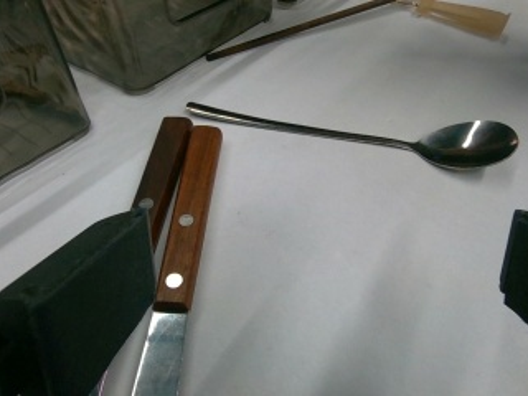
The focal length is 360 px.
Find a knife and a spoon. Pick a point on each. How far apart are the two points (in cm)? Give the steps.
Knife: pixel (157, 377), depth ≈ 11.6 cm
Spoon: pixel (471, 144), depth ≈ 19.6 cm
Offset across the image ≈ 16.7 cm
Depth offset = 19.6 − 11.6 = 8.0 cm
Total distance = √(offset across the image² + depth offset²) = √(16.7² + 8.0²) = 18.5 cm
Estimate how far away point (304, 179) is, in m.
0.186
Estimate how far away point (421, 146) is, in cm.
20.7
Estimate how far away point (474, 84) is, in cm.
26.5
